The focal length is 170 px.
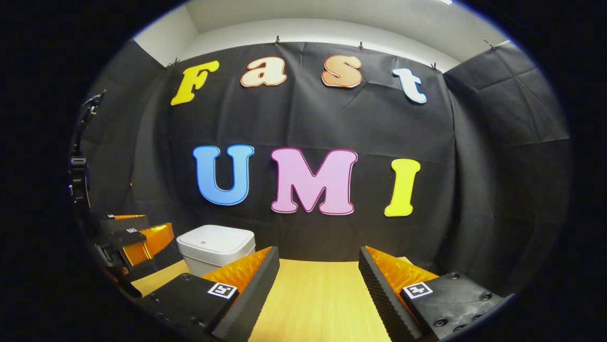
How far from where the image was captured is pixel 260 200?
2.289ft

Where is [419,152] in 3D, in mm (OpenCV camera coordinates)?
(538, -101, 654)

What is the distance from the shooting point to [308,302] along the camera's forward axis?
413 mm

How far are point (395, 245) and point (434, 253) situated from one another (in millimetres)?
333

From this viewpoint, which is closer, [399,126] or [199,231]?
[199,231]

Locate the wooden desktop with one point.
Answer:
(312,309)

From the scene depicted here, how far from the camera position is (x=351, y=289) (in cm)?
48.2

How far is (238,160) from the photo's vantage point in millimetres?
684

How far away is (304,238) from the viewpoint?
2.345 ft

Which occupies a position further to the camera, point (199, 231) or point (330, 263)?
point (330, 263)

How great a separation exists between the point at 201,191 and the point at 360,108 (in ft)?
2.77

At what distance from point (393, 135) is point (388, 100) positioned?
0.664 ft

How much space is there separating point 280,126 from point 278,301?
76.6cm

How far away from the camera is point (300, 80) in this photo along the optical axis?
2.223ft

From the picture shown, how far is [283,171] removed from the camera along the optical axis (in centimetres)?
67.7

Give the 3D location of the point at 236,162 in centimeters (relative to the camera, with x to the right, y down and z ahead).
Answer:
(-28.9, -4.3, 68.5)

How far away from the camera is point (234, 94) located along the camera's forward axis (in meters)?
0.69
